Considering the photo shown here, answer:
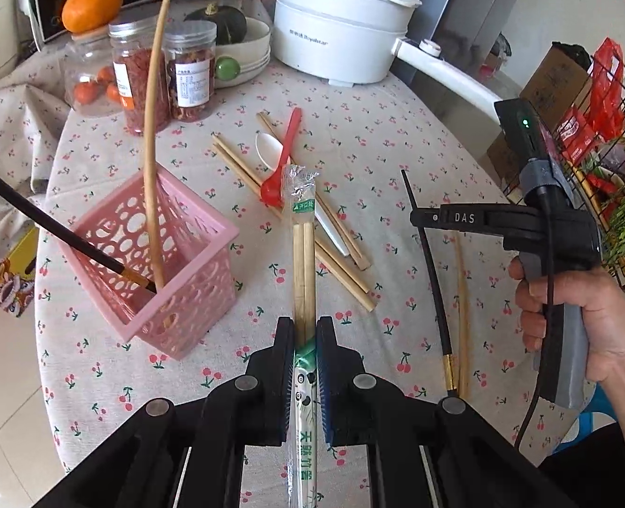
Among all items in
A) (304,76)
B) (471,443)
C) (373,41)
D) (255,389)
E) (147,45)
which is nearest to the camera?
(471,443)

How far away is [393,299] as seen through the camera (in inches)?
9.89

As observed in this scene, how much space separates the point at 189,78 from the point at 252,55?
0.113 m

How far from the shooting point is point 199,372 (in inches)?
7.42

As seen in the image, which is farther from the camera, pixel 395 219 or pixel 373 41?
pixel 373 41

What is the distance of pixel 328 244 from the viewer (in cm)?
26.5

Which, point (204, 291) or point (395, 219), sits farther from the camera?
point (395, 219)

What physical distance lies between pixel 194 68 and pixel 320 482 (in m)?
0.401

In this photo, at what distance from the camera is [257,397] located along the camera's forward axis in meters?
0.073

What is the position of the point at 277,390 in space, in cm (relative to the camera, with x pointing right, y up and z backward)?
(-1.0, -3.9, -7.6)

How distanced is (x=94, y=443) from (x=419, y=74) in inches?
32.56

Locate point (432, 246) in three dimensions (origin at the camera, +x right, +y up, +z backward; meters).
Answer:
(0.128, 0.008, -0.291)

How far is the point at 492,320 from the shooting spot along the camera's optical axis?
258mm

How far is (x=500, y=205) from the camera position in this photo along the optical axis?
0.517ft

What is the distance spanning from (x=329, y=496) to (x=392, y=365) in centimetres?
11.9

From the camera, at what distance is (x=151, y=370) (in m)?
0.180

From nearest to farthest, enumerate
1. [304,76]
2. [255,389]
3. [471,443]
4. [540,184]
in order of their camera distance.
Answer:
[471,443], [255,389], [540,184], [304,76]

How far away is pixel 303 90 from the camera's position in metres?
0.388

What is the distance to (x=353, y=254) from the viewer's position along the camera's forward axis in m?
0.262

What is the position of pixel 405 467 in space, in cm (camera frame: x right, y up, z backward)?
(2.0, -4.4, -4.6)

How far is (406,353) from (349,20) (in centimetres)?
41.4

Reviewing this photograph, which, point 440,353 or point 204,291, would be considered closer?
point 204,291

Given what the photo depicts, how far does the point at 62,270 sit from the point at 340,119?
379mm
